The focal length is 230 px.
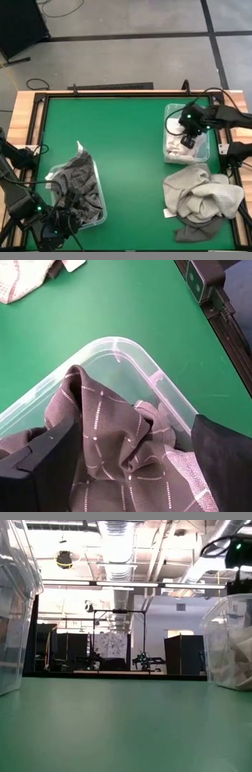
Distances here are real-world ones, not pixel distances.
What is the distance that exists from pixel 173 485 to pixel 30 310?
356 mm

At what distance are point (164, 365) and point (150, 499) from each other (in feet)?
0.595

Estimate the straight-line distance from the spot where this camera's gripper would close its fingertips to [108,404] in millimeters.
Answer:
53

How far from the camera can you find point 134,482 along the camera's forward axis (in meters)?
0.172

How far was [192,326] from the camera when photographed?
1.021 ft

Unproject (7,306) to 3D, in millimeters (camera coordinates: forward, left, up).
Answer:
(391, 212, 142)

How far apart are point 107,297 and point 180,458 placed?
0.283m

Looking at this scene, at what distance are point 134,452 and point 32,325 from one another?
0.968ft

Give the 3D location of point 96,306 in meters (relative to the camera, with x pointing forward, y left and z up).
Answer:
(0.351, 0.047, 0.124)

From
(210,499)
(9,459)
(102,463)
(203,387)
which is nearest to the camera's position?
(9,459)

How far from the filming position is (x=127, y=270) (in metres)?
0.357

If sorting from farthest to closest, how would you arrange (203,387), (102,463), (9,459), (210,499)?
(203,387), (102,463), (210,499), (9,459)

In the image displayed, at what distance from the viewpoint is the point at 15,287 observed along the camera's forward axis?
38.6cm

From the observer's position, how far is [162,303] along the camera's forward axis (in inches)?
12.97

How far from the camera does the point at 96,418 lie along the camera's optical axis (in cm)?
15.6

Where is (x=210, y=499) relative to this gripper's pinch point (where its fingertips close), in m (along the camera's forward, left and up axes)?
(0.017, -0.042, -0.043)

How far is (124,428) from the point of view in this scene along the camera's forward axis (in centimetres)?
16.1

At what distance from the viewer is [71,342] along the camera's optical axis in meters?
0.343

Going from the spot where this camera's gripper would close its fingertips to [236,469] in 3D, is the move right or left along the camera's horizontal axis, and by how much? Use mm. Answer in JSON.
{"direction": "right", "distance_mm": 31}

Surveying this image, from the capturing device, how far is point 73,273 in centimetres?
37.8

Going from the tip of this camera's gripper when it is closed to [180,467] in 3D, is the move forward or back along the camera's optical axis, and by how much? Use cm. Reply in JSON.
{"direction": "forward", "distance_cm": 3.4}

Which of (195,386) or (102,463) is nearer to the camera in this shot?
(102,463)

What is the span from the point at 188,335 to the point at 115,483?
21.5 cm

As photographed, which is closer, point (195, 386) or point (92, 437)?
point (92, 437)

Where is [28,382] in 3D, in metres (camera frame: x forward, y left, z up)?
(0.341, 0.151, 0.006)

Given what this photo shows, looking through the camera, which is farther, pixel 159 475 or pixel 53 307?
pixel 53 307

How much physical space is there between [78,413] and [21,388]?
221 mm
